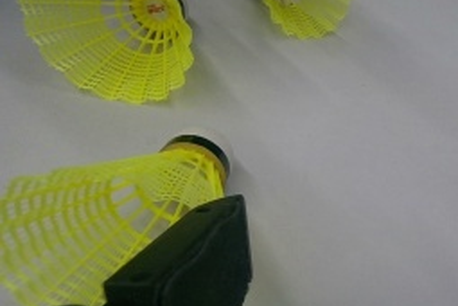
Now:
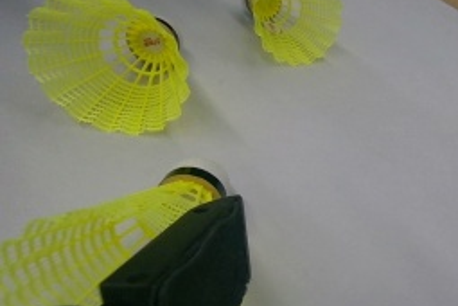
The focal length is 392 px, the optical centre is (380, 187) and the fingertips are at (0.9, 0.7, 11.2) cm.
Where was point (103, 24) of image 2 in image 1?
out of view
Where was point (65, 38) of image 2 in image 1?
out of view
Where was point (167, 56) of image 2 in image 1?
[172, 24]
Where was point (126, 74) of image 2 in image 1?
[129, 42]
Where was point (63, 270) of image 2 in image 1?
[55, 236]
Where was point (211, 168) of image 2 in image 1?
[214, 137]
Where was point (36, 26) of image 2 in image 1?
out of view
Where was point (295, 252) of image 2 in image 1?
[300, 229]
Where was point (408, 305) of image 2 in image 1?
[415, 289]
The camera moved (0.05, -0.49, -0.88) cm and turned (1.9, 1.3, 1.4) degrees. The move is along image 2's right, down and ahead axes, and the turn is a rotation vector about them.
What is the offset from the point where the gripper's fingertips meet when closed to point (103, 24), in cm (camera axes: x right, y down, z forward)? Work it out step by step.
In image 1: out of view, so can't triangulate
Depth ≈ 19.3 cm
Right of the camera ≈ -13.8 cm
Down from the camera ≈ -8.1 cm
Offset = (right, down, depth) - fingertips = (-13.8, -8.1, 19.3) - (0.9, 0.7, 11.2) = (-14.7, -8.8, 8.1) cm
If I closed now, would that point be between the fingertips? no
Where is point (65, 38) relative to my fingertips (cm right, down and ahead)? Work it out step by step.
In image 1: out of view, so can't triangulate
Depth ≈ 18.1 cm
Right of the camera ≈ -14.7 cm
Down from the camera ≈ -6.9 cm
Offset = (right, down, depth) - fingertips = (-14.7, -6.9, 18.1) - (0.9, 0.7, 11.2) = (-15.6, -7.6, 6.9) cm
If I closed now, would that point be between the fingertips? no
